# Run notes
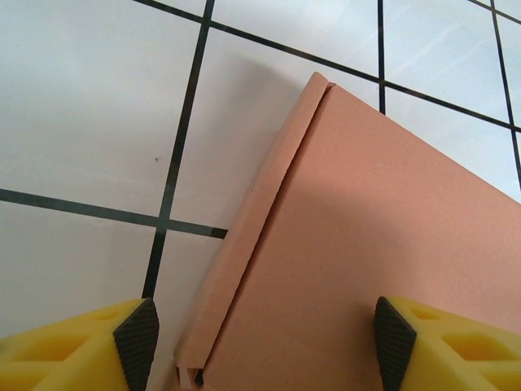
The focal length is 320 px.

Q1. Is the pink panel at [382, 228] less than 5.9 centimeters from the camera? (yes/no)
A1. No

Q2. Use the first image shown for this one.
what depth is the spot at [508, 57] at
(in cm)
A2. Approx. 22.6 centimeters

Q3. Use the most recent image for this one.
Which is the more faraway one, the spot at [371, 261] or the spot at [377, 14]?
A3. The spot at [377, 14]

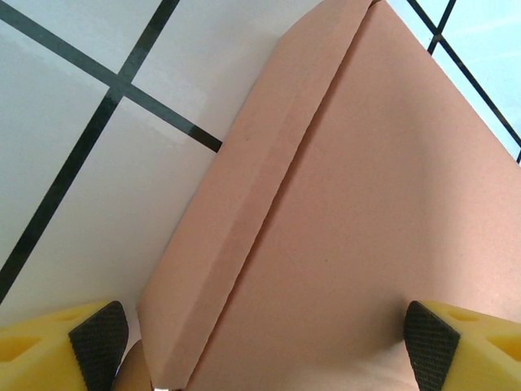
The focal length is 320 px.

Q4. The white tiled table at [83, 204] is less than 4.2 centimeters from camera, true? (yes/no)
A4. No

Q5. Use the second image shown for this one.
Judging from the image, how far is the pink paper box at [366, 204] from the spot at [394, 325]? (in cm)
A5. Approx. 3.9 centimeters

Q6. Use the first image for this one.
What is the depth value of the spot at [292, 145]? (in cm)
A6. Approx. 9.4 centimeters

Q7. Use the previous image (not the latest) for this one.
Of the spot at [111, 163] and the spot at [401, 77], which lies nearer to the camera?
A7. The spot at [111, 163]

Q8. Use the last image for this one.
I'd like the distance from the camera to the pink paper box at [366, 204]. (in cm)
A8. Approx. 8.6 centimeters

